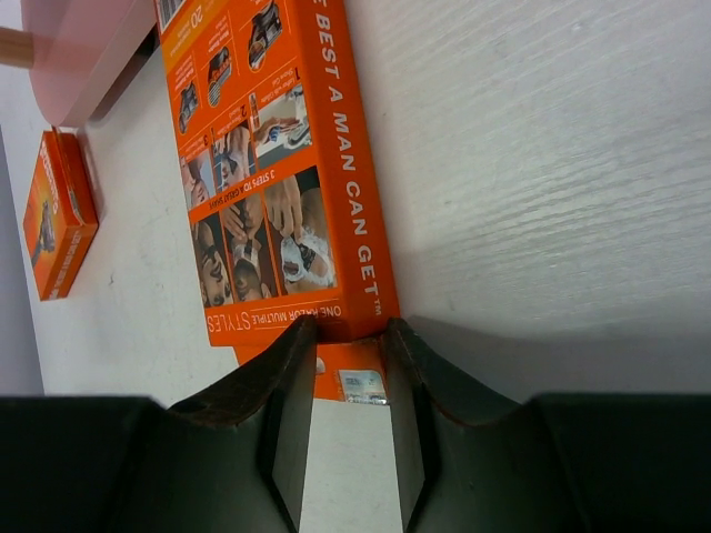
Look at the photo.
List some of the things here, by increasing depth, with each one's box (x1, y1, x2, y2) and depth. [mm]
small orange box: [234, 338, 387, 405], 153 mm
pink wooden object: [21, 0, 156, 127], 278 mm
small orange box: [23, 129, 98, 300], 384 mm

